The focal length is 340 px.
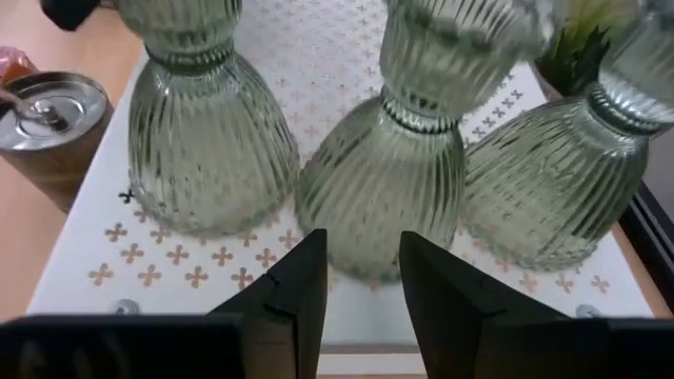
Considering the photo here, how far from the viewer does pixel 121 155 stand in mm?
144

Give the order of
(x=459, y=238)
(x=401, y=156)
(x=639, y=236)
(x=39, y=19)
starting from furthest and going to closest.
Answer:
(x=39, y=19) → (x=639, y=236) → (x=459, y=238) → (x=401, y=156)

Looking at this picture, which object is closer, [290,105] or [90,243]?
[90,243]

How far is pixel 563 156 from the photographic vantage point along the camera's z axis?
0.393 ft

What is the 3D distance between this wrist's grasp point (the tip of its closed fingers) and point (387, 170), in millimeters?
27

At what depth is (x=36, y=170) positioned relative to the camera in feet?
0.747

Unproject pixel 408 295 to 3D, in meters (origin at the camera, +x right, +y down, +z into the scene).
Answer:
(0.020, 0.030, 0.097)

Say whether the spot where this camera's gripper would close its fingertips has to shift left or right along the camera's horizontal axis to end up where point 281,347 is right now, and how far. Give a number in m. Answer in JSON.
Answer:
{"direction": "left", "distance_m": 0.019}

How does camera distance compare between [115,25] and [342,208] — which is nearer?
[342,208]

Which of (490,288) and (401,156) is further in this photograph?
(401,156)

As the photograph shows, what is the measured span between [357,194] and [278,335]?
0.075 meters

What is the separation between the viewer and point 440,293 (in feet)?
0.247

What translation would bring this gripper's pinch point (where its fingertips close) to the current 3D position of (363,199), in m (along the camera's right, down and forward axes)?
(-0.001, -0.015, 0.011)

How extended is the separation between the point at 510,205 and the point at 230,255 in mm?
109

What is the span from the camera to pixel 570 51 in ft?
0.851

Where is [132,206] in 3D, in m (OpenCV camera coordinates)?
(-0.080, 0.007, 0.133)

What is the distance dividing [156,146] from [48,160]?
16.2 centimetres

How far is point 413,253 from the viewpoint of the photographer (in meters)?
0.091

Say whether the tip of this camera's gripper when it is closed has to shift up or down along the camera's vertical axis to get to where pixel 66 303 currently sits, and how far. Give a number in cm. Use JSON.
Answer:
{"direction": "down", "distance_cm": 1.9}

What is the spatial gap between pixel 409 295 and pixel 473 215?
6.3cm

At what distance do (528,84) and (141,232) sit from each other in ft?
0.735

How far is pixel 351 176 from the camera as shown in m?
0.120

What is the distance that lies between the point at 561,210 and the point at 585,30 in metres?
0.210

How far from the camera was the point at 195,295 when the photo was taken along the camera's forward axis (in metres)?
0.119

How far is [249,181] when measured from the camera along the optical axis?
0.125 meters

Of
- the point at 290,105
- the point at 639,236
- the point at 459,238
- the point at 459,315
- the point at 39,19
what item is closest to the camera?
the point at 459,315

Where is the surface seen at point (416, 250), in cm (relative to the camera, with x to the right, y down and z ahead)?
(2.1, 1.6, 9.0)
